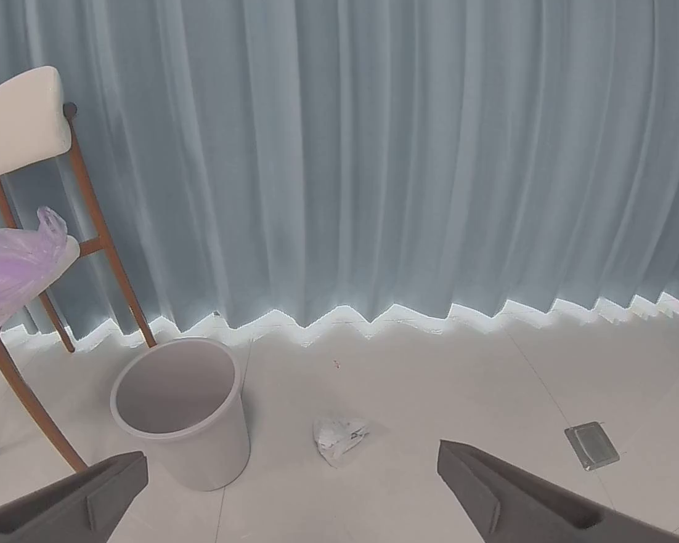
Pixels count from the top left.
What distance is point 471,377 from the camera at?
80.4 cm

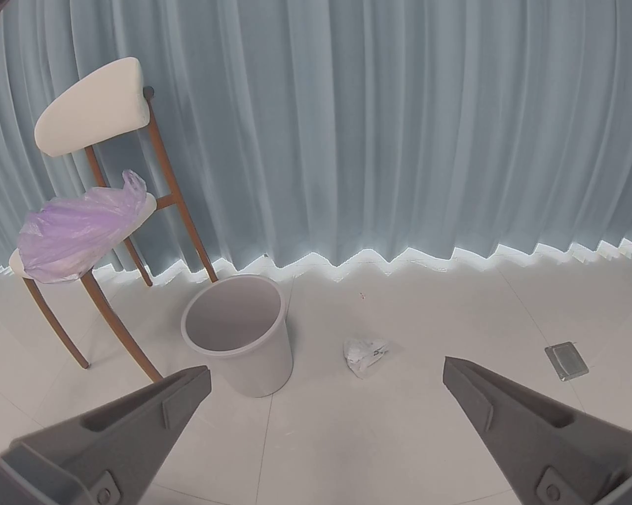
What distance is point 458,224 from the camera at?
84.1 cm

